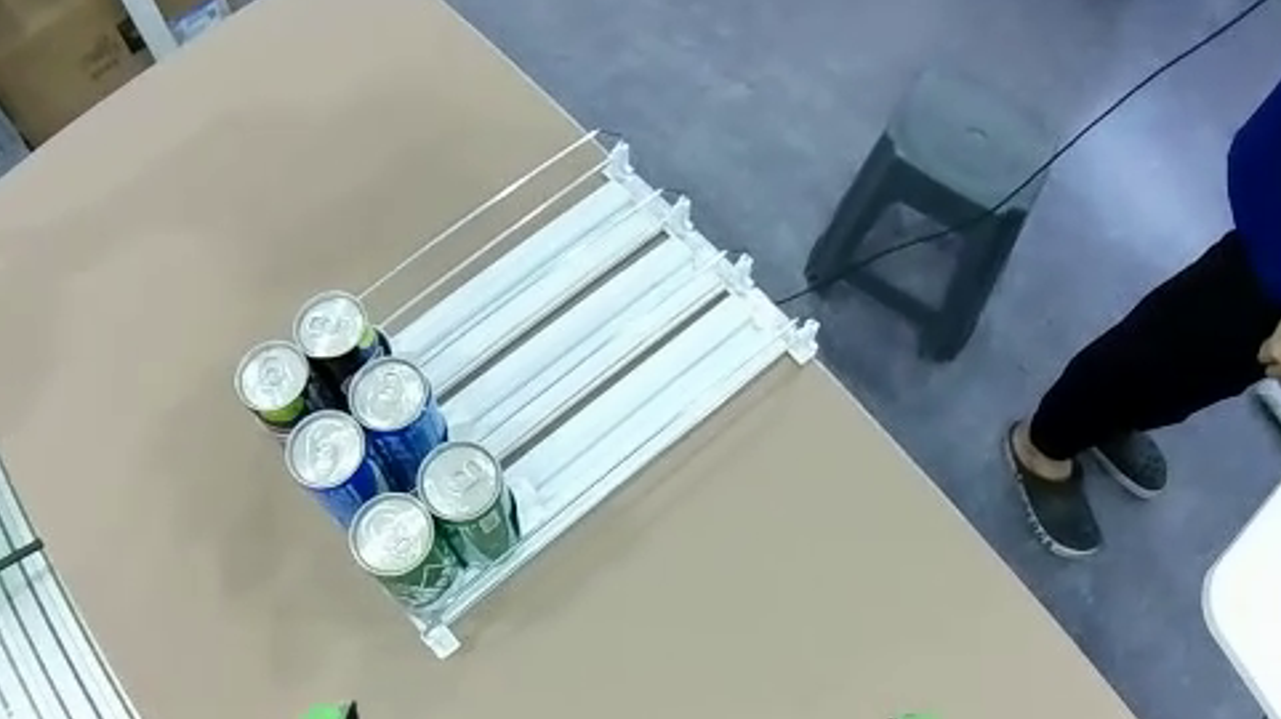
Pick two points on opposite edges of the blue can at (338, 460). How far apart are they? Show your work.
Real size ≈ 4.7 cm
Endpoints: (312, 488), (364, 435)
Apparent size = √((364 - 312)² + (488 - 435)²) = 74 px
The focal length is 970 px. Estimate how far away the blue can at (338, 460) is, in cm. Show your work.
Depth = focal length × real size / apparent size = 970 × 4.7 / 74 = 61.6 cm
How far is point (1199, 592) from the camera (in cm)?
158.7
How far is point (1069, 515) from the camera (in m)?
1.56
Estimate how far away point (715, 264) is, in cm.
78.4
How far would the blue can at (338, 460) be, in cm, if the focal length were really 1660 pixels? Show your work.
Depth = focal length × real size / apparent size = 1660 × 4.7 / 74 = 105.4 cm
